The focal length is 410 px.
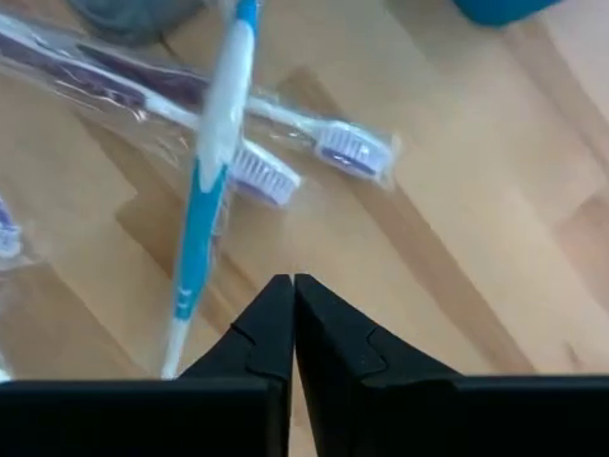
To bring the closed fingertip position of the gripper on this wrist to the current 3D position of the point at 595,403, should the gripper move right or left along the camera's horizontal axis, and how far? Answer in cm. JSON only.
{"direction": "right", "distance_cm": 2.6}

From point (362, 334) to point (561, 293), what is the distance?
0.169m

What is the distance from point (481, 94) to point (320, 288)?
142mm

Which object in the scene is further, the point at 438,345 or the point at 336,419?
the point at 438,345

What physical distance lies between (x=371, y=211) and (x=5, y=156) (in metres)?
0.146

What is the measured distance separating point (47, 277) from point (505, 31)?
22.2 cm

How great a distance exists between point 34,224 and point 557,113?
0.231 m

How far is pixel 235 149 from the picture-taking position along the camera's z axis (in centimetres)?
15.3

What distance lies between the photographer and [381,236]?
0.181m

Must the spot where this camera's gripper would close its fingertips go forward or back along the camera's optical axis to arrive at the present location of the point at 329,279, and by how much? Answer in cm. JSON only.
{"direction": "forward", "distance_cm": 6.6}

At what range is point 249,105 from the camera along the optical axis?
0.161m

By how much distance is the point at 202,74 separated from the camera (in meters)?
0.158

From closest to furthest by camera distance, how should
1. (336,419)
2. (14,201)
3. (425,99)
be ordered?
(336,419)
(14,201)
(425,99)

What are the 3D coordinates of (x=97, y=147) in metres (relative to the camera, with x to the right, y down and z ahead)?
(-0.081, -0.031, 0.152)

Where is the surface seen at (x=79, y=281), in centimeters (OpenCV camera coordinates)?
(-8.7, 2.0, 15.2)

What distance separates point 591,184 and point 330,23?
0.142 meters

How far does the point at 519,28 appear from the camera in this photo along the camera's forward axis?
195mm

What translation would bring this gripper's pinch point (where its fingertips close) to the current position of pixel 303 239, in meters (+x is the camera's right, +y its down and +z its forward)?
(0.000, -0.013, 0.063)

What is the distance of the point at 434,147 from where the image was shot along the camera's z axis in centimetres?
18.6

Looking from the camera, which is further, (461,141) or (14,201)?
(461,141)

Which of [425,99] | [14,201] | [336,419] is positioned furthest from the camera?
[425,99]

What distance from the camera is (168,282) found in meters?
0.160

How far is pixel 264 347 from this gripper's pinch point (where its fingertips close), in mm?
43

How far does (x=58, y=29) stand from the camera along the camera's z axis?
0.144m

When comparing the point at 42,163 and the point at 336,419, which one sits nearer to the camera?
the point at 336,419

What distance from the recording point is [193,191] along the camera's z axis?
14.7 centimetres

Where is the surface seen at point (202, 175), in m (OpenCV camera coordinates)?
(-0.037, -0.019, 0.146)
